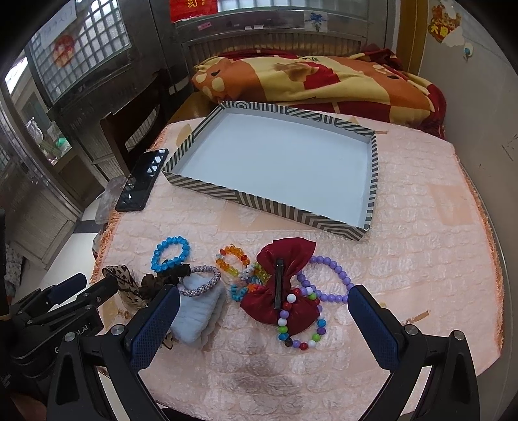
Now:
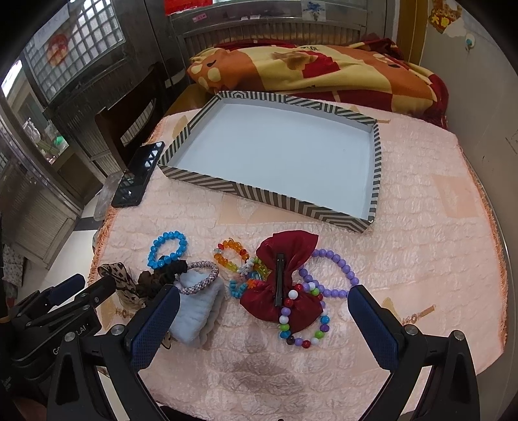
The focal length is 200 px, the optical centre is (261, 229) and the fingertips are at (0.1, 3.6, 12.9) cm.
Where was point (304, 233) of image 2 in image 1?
[303, 240]
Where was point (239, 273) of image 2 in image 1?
[239, 277]
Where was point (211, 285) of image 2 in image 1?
[213, 288]
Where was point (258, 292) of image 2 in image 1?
[257, 296]
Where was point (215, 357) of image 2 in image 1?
[215, 358]
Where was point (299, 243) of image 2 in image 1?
[297, 249]
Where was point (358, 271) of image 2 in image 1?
[354, 277]
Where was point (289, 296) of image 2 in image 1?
[288, 300]
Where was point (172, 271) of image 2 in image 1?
[175, 275]
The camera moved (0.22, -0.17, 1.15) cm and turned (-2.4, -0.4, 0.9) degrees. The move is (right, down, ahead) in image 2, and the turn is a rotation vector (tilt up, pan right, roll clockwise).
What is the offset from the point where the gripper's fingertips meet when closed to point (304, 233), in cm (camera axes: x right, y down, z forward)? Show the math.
Same point in image 1: (303, 240)
Lens distortion: small
Without the rotation = (303, 240) rotated by (2.4, 0.4, -0.9) degrees = (305, 231)
Shift in y = 231 - 233 = -2 px, too small to triangulate
Estimated depth ≈ 20.1 cm
Right of the camera ≈ 4.5 cm
Down from the camera ≈ 0.4 cm
Offset = (right, down, depth) - fingertips = (4.5, 0.4, 20.1) - (0.1, 3.6, 12.9) = (4.4, -3.2, 7.2) cm
Between the fingers? no
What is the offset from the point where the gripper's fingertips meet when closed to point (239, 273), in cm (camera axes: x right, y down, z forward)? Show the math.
Same point in image 1: (239, 277)
Lens distortion: small
Without the rotation = (239, 277) rotated by (2.4, 0.4, -0.9) degrees = (241, 269)
Shift in y = 269 - 273 = -4 px, too small to triangulate
Estimated depth ≈ 22.0 cm
Right of the camera = (x - centre x) · depth / focal length = (239 - 261) · 22.0 / 200 = -2.4 cm
Down from the camera = (y - centre y) · depth / focal length = (273 - 229) · 22.0 / 200 = 4.8 cm
Offset = (right, down, depth) - fingertips = (-2.4, 4.8, 22.0) - (0.1, 3.6, 12.9) = (-2.5, 1.2, 9.1) cm
Between the fingers? no
